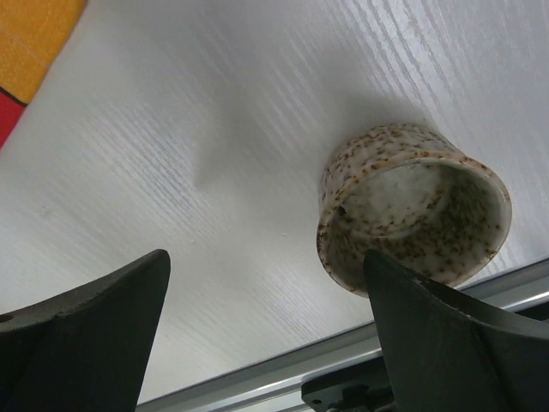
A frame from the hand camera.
- Please give distance of the spot at 515,87 from the spot at 451,228.
(A) 4 cm (B) 6 cm
- (B) 6 cm
- Tell me the distance between the spot at 186,159 and the spot at 112,175.
(A) 13 cm (B) 4 cm (C) 7 cm
- (B) 4 cm
- What's the depth of the spot at 112,175 in this frame?
(A) 25 cm (B) 16 cm (C) 39 cm (D) 61 cm
- (B) 16 cm
- Can you tell me whether the spot at 510,51 or the spot at 451,228 is closer to the camera?
(A) the spot at 451,228 (B) the spot at 510,51
- (B) the spot at 510,51
- Quick one: depth of the spot at 150,147?
(A) 15 cm (B) 9 cm
- (A) 15 cm
